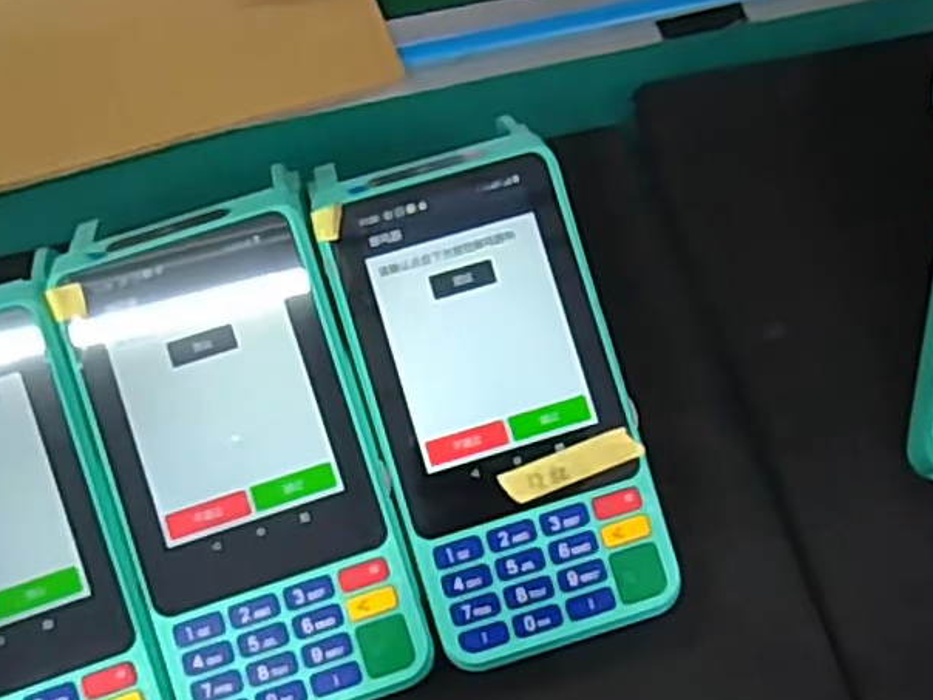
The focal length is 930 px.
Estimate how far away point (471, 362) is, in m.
0.257
